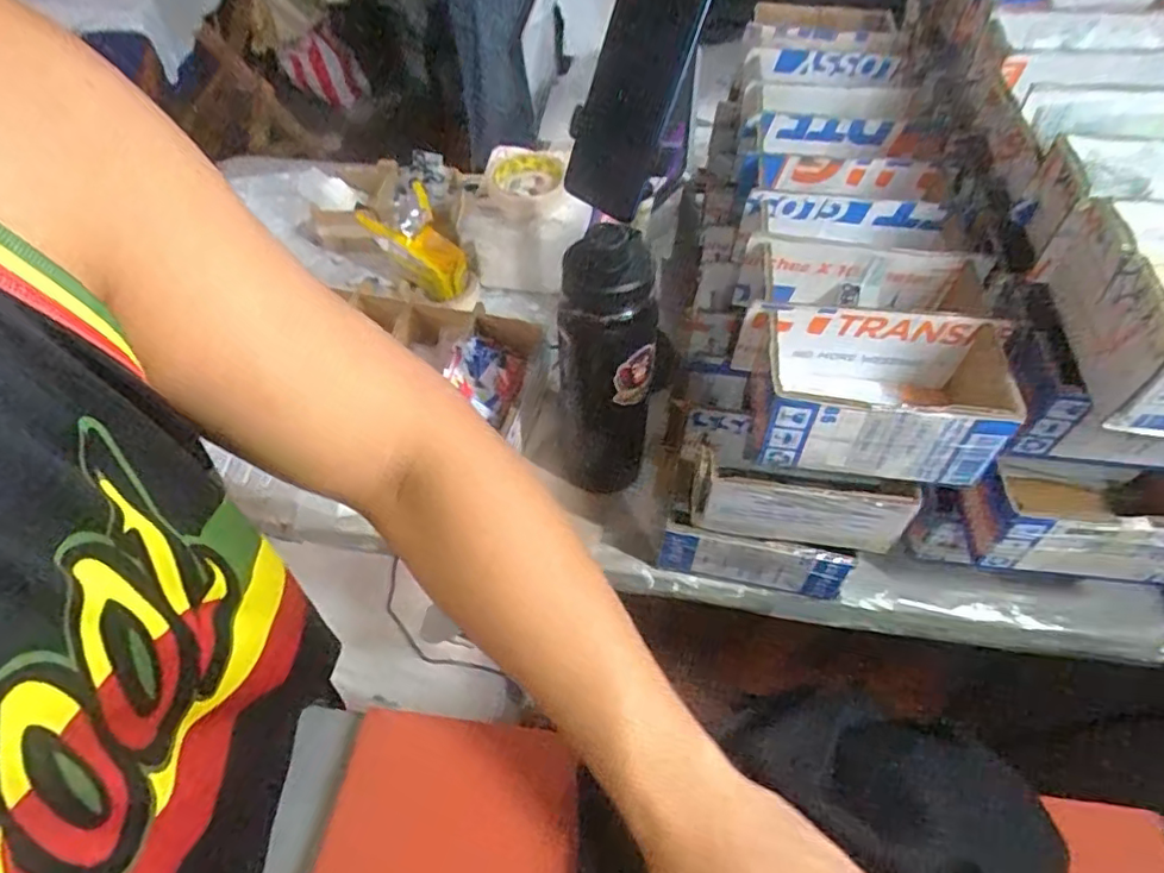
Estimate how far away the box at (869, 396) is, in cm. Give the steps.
Edges: (751, 382), (1026, 410)
Physical span ≈ 19.4 cm
Span in pixels = √((1026 − 751)² + (410 − 382)²) = 276 px
Focal length ≈ 670 px
Distance = focal length × physical span ÷ span in pixels = 670 × 19.4 ÷ 276 = 47.1 cm
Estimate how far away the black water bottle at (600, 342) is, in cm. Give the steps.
Edges: (607, 223), (607, 493)
Physical span ≈ 23.6 cm
Span in pixels = 493 − 223 = 270 px
Distance = focal length × physical span ÷ span in pixels = 670 × 23.6 ÷ 270 = 58.6 cm
